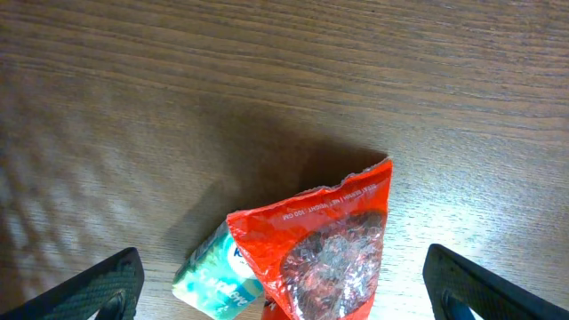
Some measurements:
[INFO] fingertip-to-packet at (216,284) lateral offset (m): 0.047 to the left
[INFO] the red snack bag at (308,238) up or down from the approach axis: down
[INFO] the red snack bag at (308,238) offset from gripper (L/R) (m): 0.014 to the right
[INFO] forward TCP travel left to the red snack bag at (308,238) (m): 0.052
